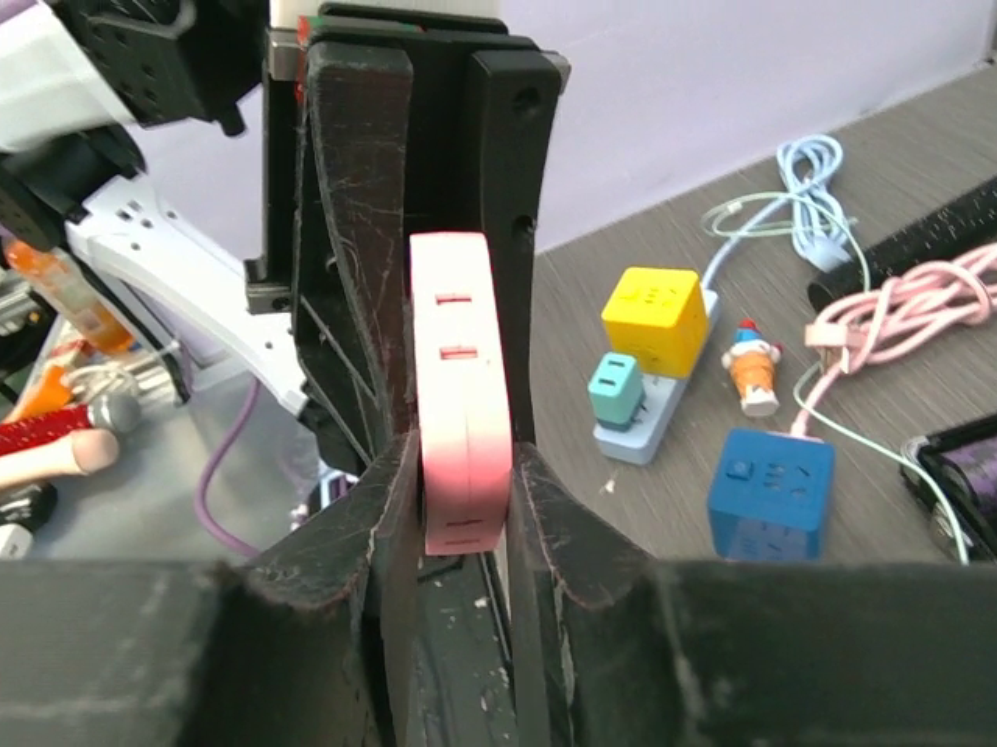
Prompt: position of the blue cube socket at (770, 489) wrt camera, x right, y down, z forward, units inches?
Response: (6.4, 2.5, 14.7)

Prompt: Locate the pink power strip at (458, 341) in 3D relative to the camera. Output x, y, z in inches, where the axes are x right, y down, z forward.
Response: (-0.2, -0.3, 5.1)

